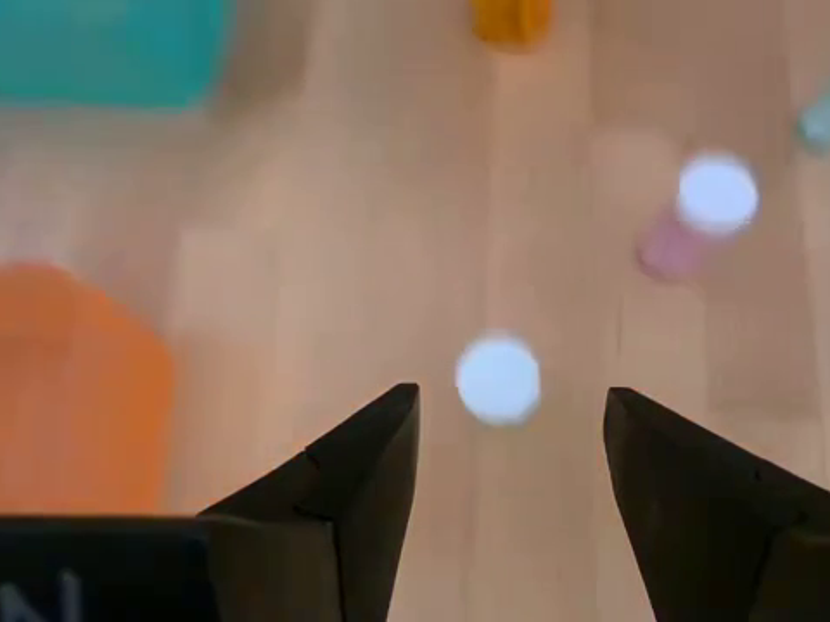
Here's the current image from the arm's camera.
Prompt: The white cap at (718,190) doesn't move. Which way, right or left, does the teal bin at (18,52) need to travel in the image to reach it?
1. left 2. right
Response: 2

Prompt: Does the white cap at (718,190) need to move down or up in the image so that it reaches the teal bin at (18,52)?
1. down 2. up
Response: 2

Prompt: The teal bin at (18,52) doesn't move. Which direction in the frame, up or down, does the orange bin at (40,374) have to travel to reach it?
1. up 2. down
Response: 1

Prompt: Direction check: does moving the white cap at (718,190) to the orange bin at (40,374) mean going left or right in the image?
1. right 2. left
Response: 2

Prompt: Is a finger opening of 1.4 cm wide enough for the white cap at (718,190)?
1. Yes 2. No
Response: 2

